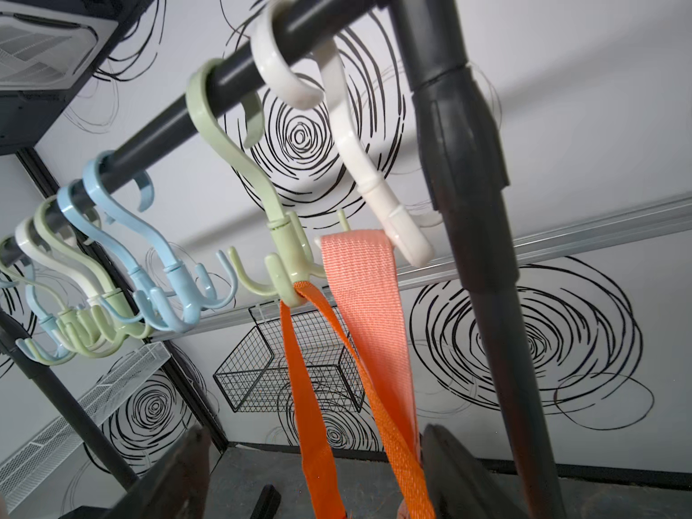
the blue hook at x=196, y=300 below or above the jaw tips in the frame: Above
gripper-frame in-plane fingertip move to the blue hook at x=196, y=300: Left 96 mm, down 38 mm
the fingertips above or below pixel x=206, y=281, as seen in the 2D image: Below
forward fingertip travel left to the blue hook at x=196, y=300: 136 mm
